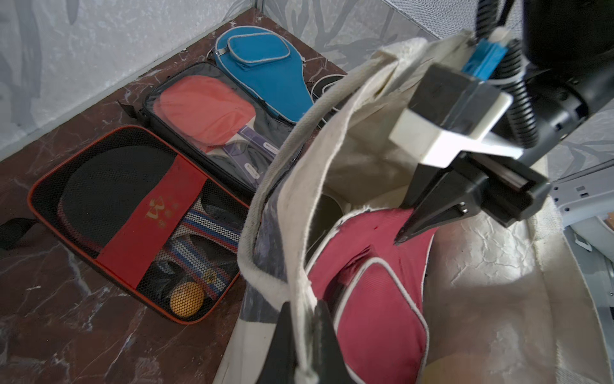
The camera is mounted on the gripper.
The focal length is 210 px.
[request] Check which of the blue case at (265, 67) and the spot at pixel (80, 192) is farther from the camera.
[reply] The blue case at (265, 67) sits farther back.
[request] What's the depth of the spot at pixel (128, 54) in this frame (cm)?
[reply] Looks like 40.9 cm.
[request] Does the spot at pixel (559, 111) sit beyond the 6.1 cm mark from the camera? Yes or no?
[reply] Yes.
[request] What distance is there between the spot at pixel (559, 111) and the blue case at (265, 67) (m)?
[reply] Somewhere around 0.478 m.
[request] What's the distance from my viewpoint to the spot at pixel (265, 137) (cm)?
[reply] It's about 41.5 cm away.
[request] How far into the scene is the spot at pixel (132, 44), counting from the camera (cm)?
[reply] Roughly 40.7 cm from the viewpoint.
